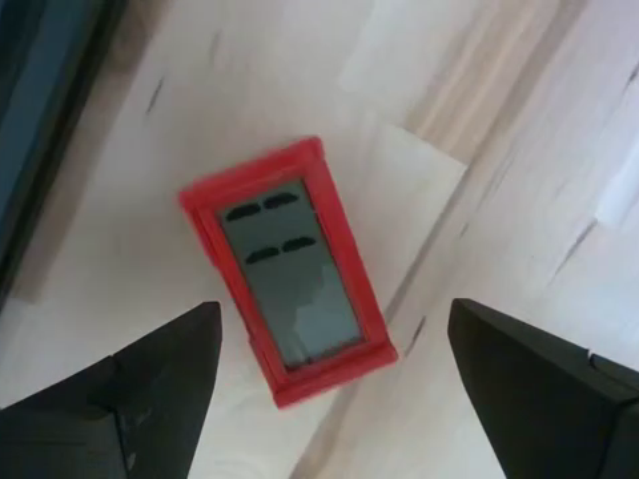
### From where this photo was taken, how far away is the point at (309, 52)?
10.5 cm from the camera.

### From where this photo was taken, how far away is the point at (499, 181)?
12.3 cm from the camera.

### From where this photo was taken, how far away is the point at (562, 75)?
11.9 cm from the camera.

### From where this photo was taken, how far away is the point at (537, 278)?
13.3 cm from the camera.

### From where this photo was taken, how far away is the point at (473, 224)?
12.4 cm from the camera.

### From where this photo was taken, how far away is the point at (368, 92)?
11.0 cm from the camera.

